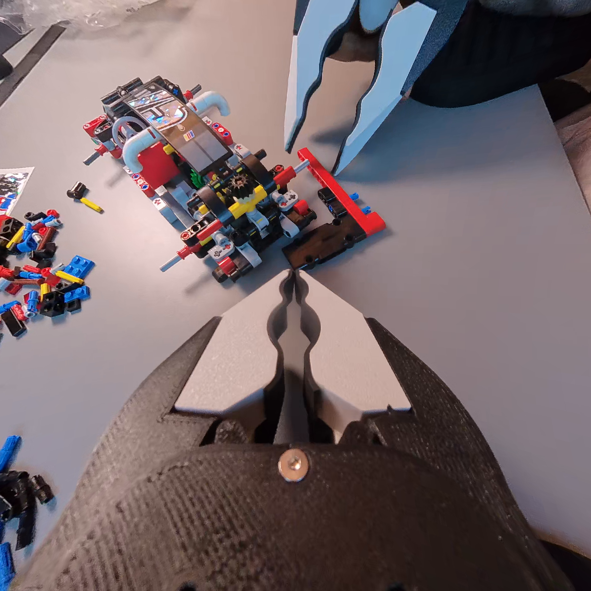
What is the distance between the long red beam at (339, 188) and the grey table at (448, 287), measured point to point in millimeters? Roughly is fine.
106 millimeters

distance the black panel at (323, 243) and the point at (514, 379)
Use millimeters. Roughly is fine.
136 millimeters

How far would I have to move to get from the point at (134, 447) to the point at (506, 60) in a straight line in millimeters? Roughly is fine.
349 millimeters

